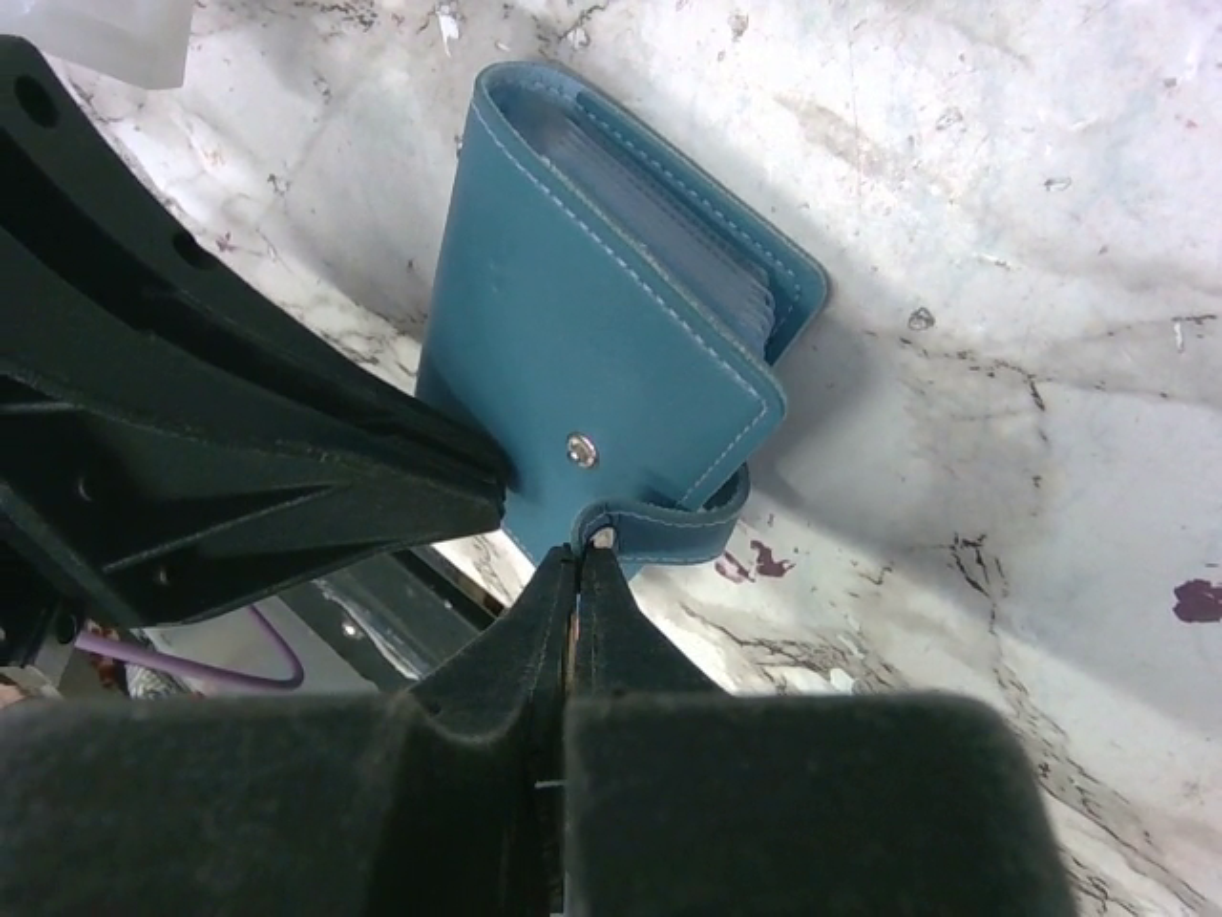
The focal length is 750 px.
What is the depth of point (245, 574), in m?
0.165
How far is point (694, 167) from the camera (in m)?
0.130
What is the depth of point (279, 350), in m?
0.148
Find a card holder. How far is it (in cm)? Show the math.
Location: (621, 304)
Opposite edges: (579, 544), (661, 138)
Size in the image = sqrt((661 - 579)^2 + (544 - 138)^2) = 414 px
True size: about 7.4 cm
Distance = focal length * true size / size in the image = 750 * 7.4 / 414 = 13.4 cm
